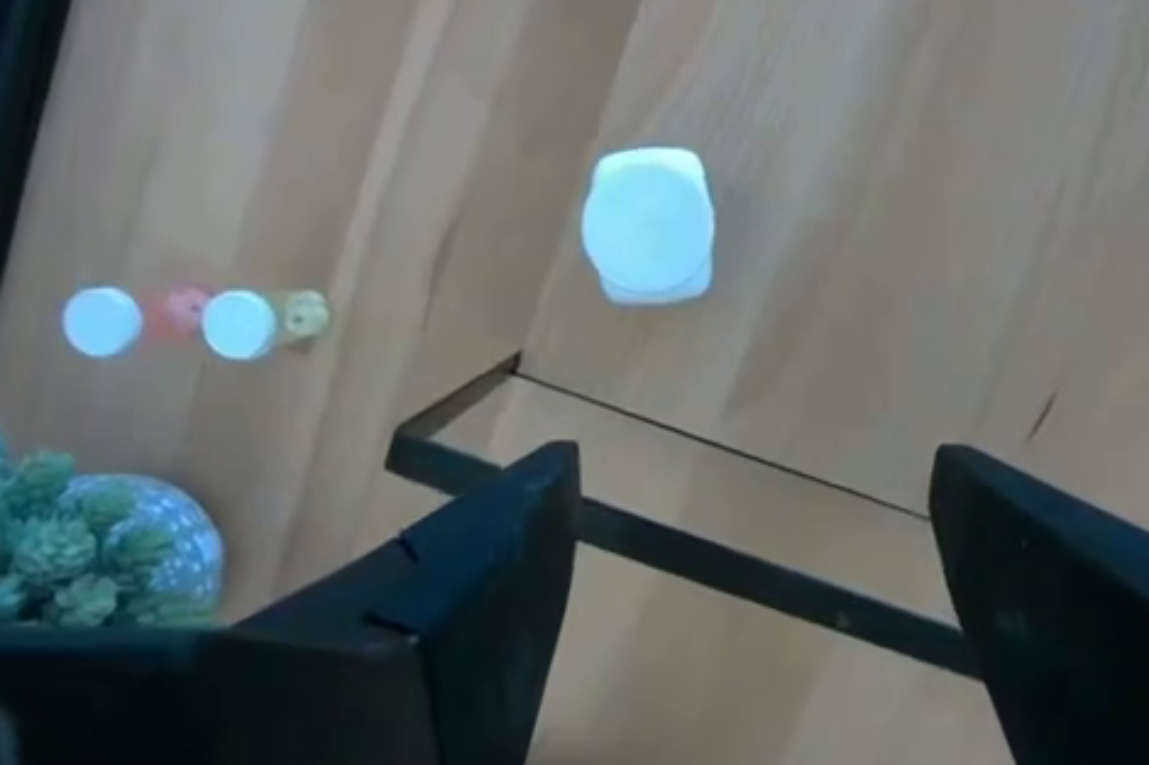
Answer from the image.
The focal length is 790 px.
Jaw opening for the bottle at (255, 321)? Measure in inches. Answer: 1.0 in, roughly.
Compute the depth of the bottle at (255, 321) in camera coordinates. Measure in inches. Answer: Its depth is about 12.3 in.
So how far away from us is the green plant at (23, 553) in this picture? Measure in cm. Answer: Approximately 27.9 cm.
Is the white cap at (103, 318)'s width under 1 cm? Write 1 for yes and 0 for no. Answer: 0
